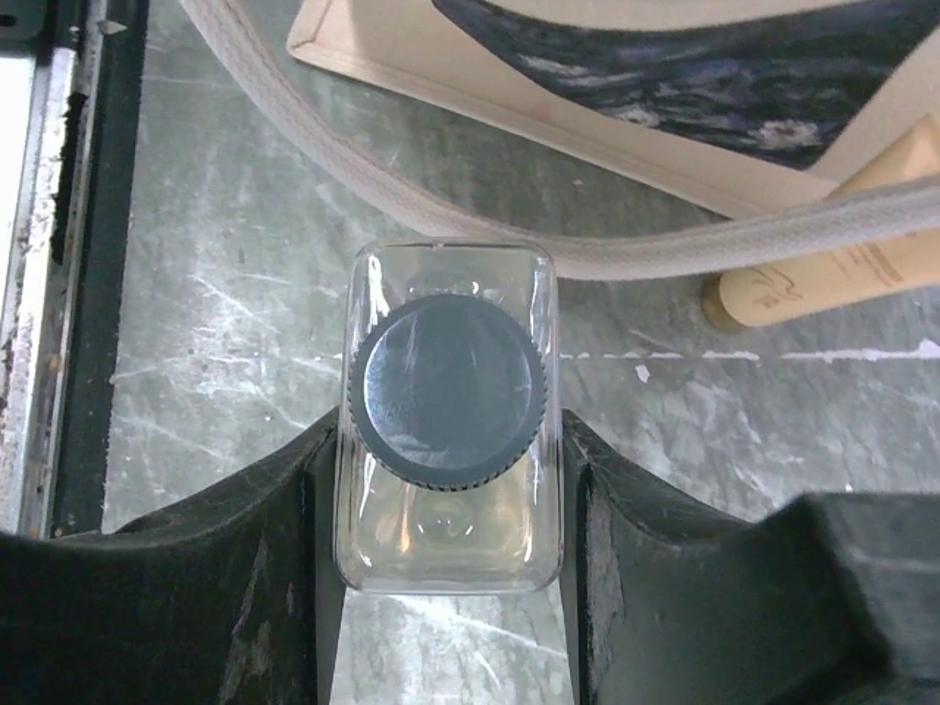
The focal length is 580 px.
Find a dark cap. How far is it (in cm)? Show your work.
Location: (448, 392)
Edges: (379, 460), (516, 322)
Size in pixels = √((516 − 379)² + (460 − 322)²) = 194 px
Real size ≈ 3.4 cm
Depth = focal length × real size ÷ size in pixels = 580 × 3.4 ÷ 194 = 10.2 cm
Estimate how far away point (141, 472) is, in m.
0.262
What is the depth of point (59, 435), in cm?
26.7
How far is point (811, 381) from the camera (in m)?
0.300
